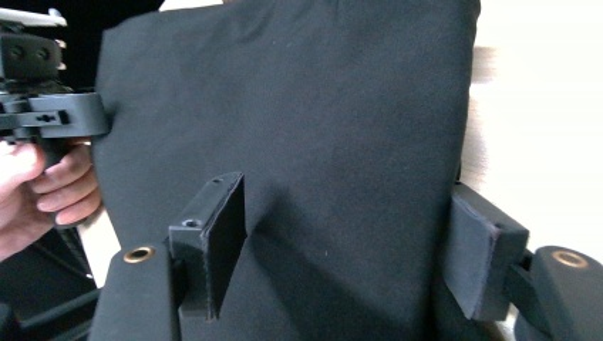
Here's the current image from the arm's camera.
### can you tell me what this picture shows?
a close-up of a dark piece of fabric between a gripper's black fingers, with a person's hand and another black gripper device at the left and a pale surface behind.

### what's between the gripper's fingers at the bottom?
dark fabric

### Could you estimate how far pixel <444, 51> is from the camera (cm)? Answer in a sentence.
From the lens, pixel <444, 51> is about 9.3cm away.

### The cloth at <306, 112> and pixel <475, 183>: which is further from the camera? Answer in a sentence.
Ranking the cloth at <306, 112> and pixel <475, 183> by depth, the farther comes out as the cloth at <306, 112>.

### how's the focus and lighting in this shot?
it's a bit soft and grainy, with a bright surface on the right and dark areas on the left.

